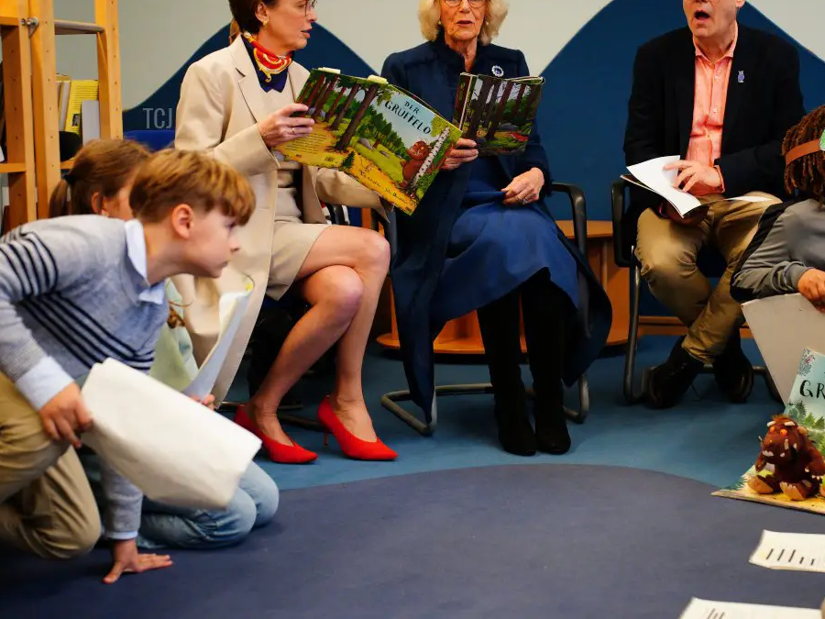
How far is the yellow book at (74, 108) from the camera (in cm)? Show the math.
Endpoints: (79, 79), (79, 133)
Physical size ≈ 18.9 cm
Size in pixels = 133 - 79 = 54 px
Focal length ≈ 1160 px
Distance from the camera = focal length · physical size / size in pixels = 1160 · 18.9 / 54 = 406.0 cm
